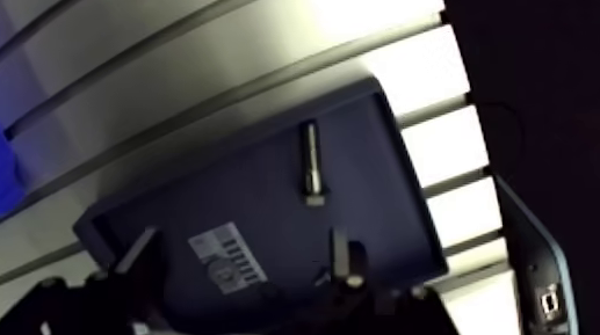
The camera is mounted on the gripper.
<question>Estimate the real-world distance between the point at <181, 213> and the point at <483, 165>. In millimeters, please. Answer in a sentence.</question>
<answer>Going straight from the point at <181, 213> to the point at <483, 165> covers 194 millimeters.</answer>
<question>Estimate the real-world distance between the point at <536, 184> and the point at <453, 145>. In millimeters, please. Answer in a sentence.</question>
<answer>Going straight from the point at <536, 184> to the point at <453, 145> covers 1251 millimeters.</answer>
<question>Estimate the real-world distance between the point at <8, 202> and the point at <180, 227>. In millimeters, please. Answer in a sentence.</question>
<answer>Going straight from the point at <8, 202> to the point at <180, 227> covers 124 millimeters.</answer>
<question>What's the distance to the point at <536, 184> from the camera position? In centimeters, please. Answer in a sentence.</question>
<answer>The camera sees the point at <536, 184> at a depth of 130.7 centimeters.</answer>
